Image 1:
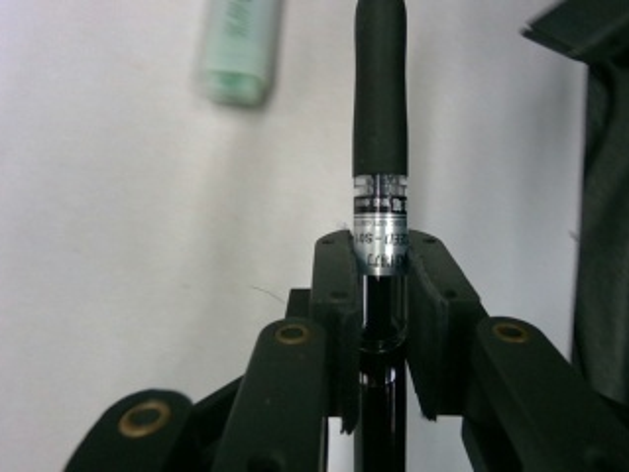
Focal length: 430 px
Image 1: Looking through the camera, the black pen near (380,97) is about 3.9 inches away.
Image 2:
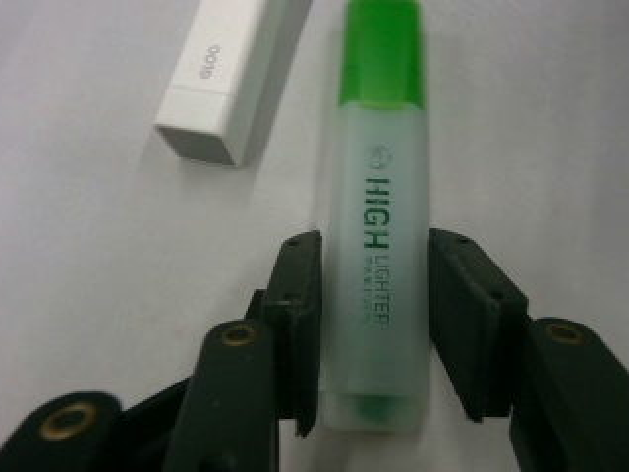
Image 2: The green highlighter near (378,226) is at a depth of 3.5 inches.
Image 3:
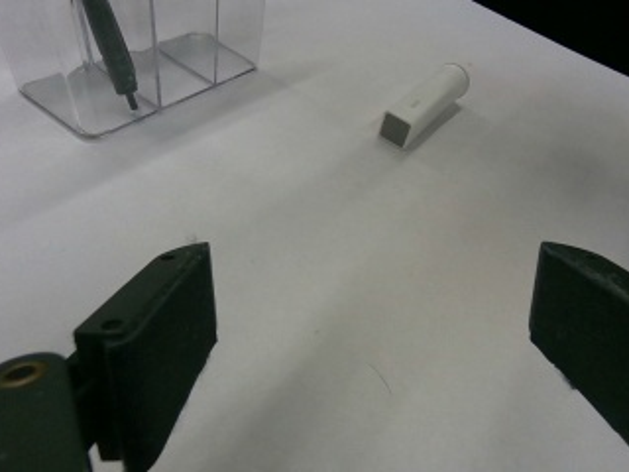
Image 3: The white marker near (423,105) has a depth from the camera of 10.1 inches.
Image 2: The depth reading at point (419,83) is 4.6 inches.
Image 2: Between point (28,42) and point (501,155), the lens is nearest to point (501,155).
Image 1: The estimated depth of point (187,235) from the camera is 6.3 inches.
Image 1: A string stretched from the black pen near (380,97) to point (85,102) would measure 5.1 inches.
